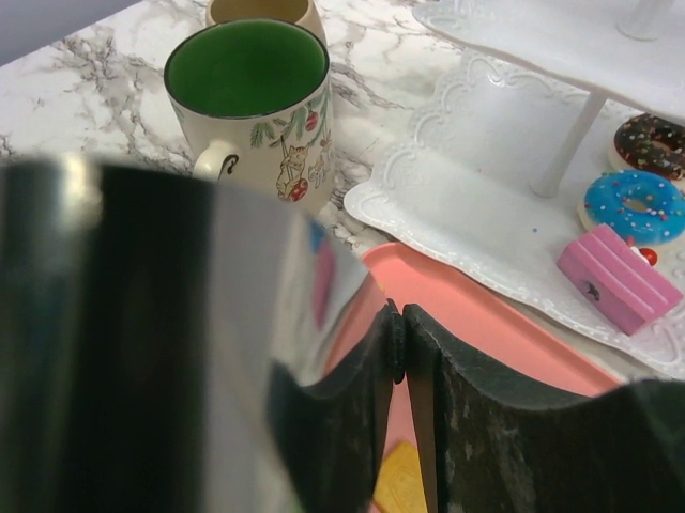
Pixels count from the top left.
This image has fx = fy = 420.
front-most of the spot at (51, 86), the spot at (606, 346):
spot at (606, 346)
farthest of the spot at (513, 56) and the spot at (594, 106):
spot at (594, 106)
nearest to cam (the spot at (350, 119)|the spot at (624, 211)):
spot at (624, 211)
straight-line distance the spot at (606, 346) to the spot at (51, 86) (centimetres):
54.4
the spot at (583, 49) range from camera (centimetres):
22.0
